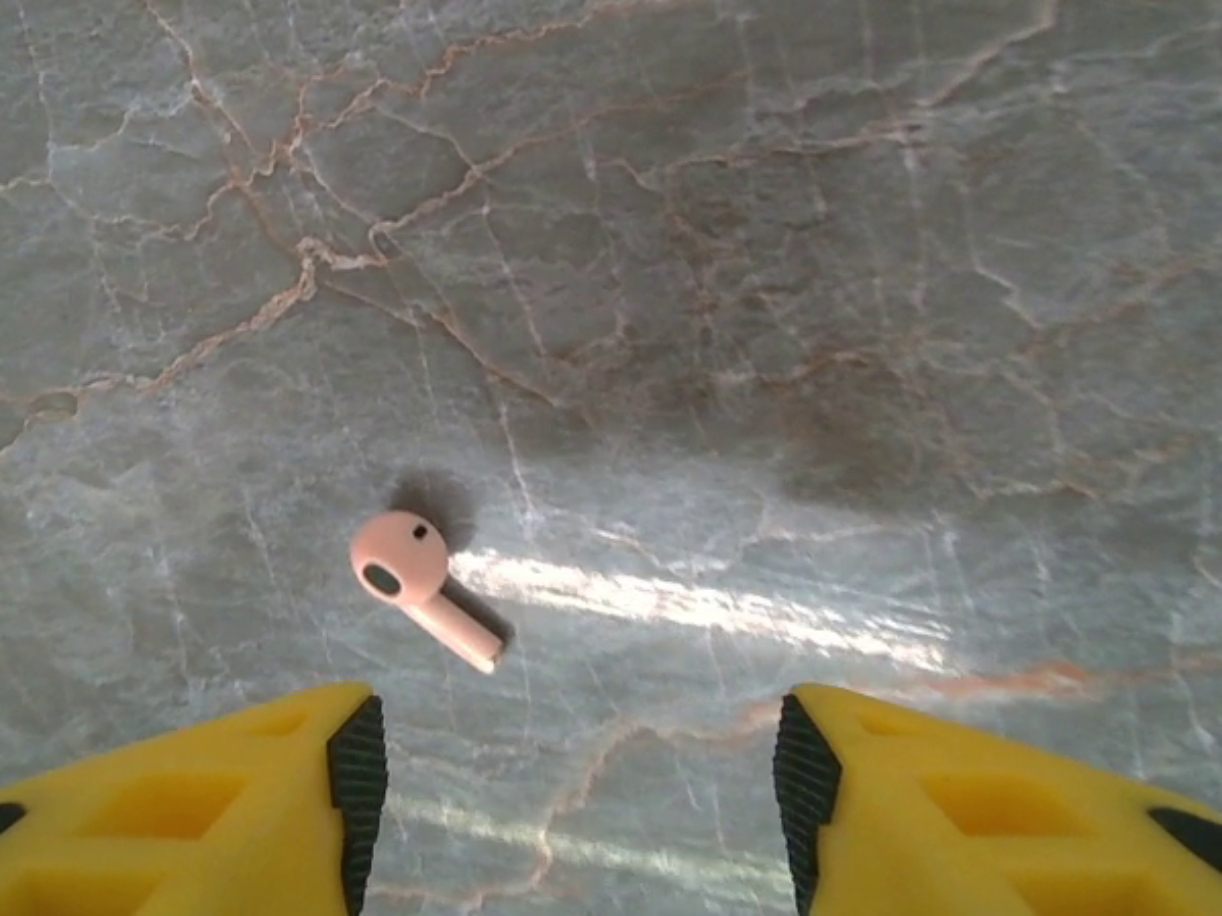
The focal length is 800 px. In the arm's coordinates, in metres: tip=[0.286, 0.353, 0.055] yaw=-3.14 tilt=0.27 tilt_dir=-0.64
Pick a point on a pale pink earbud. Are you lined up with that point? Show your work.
Pale pink earbud: at (398, 549)
Spot straight below the gripper: (631, 572)
Error right in the picture ≈ -0.035 m
Error up in the picture ≈ 0.006 m
Picture right, in the arm's axes = (cos(yaw), sin(yaw)) = (cos(-3.14), sin(-3.14)) = (-1.000, -0.002)
Picture up, in the arm's axes = (-sin(yaw), cos(yaw)) = (0.002, -1.000)
Move = error right × picture right + error up × picture up = -0.035 × (-1.000, -0.002) + 0.006 × (0.002, -1.000) = (0.035, -0.006) m
Goal = tip + move = (0.286, 0.353) + (0.035, -0.006) = (0.321, 0.347) m
Length of the move = √(0.035² + (-0.006)²) = 0.036 m
Lined up (within 0.02 m)? 0.036 ≥ 0.02, so no
